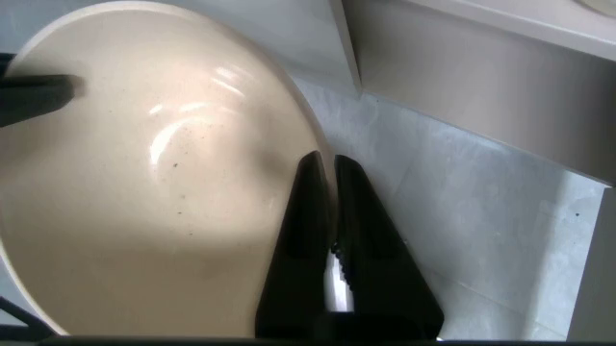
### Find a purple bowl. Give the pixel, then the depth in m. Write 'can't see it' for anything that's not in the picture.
can't see it

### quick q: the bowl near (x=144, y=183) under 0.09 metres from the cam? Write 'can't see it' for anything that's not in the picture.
nope

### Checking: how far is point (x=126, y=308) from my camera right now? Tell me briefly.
Looks like 0.158 metres.

